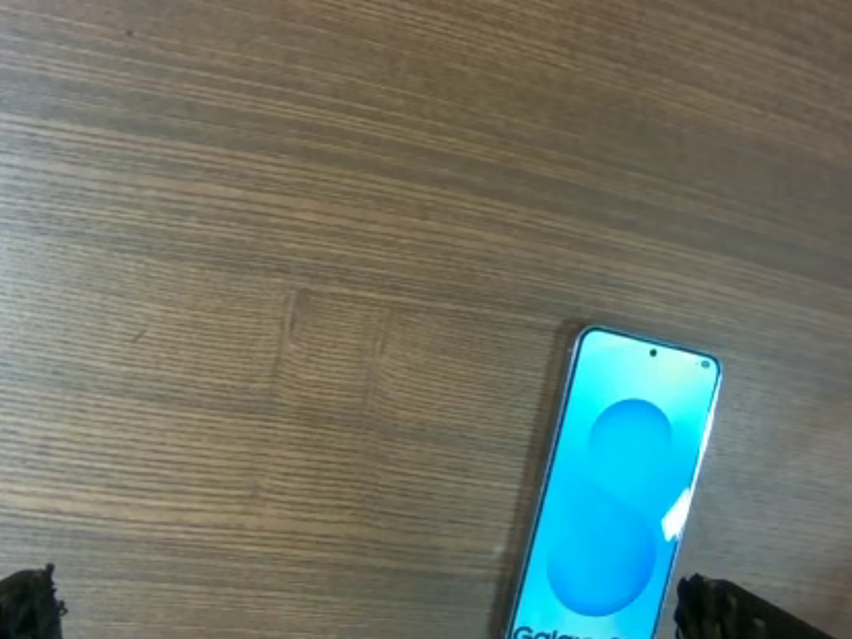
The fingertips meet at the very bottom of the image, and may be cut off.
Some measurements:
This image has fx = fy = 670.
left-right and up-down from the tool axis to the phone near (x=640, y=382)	4.3 inches to the right, then 2.1 inches down
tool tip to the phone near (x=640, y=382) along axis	7.1 inches
